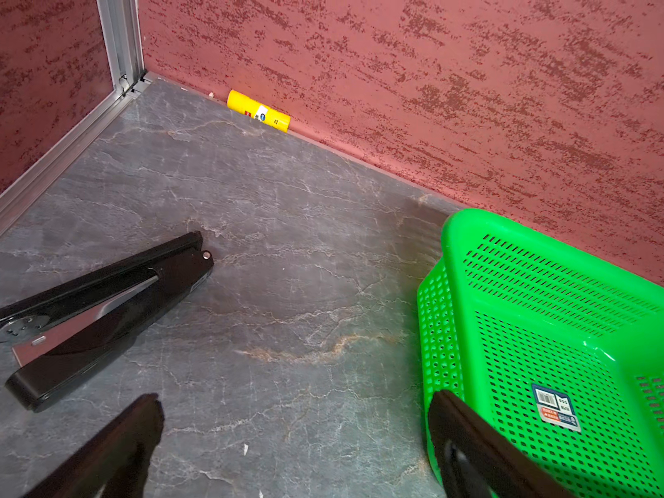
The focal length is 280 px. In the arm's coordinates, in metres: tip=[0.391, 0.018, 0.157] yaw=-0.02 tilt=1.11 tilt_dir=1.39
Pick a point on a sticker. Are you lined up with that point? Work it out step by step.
Sticker: at (554, 403)
Going straight down, the gripper lands at: (234, 435)
Error right in the picture ≈ 0.351 m
Error up in the picture ≈ 0.034 m
Picture right, in the arm's axes = (cos(yaw), sin(yaw)) = (cos(-0.02), sin(-0.02)) = (1.000, -0.020)
Picture up, in the arm's axes = (-sin(yaw), cos(yaw)) = (0.020, 1.000)
Move = error right × picture right + error up × picture up = 0.351 × (1.000, -0.020) + 0.034 × (0.020, 1.000) = (0.352, 0.027) m
New position = tip + move = (0.391, 0.018) + (0.352, 0.027) = (0.743, 0.045) m
Distance to move = √(0.352² + 0.027²) = 0.353 m
Lined up (within 0.02 m)? 0.353 ≥ 0.02, so no
